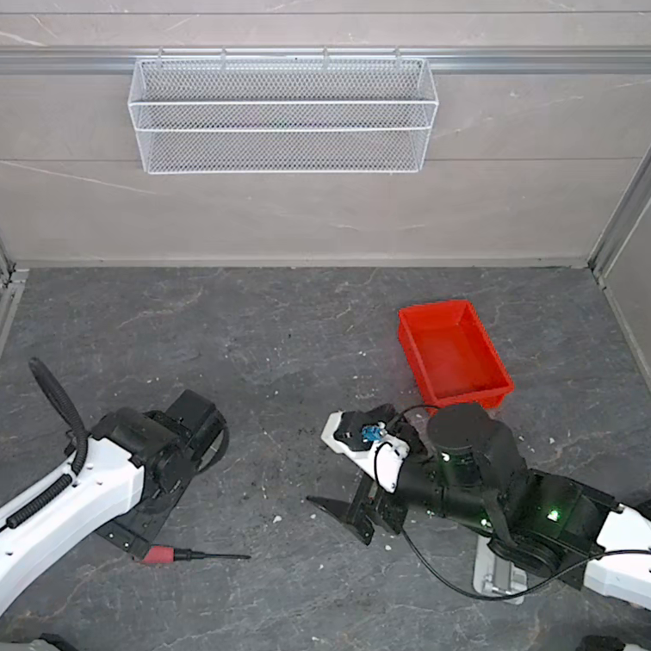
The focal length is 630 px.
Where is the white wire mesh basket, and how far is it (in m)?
(359, 117), 0.913 m
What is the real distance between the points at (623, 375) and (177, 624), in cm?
82.6
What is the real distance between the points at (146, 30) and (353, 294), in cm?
57.3
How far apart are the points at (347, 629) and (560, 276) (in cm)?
79.1
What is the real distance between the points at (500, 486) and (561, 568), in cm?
8.4
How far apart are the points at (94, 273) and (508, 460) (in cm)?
90.1
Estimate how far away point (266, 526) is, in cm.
89.9
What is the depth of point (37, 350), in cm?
111.4
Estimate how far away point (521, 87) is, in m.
0.99
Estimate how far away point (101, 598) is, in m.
0.84
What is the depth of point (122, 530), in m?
0.74
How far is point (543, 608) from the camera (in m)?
0.83
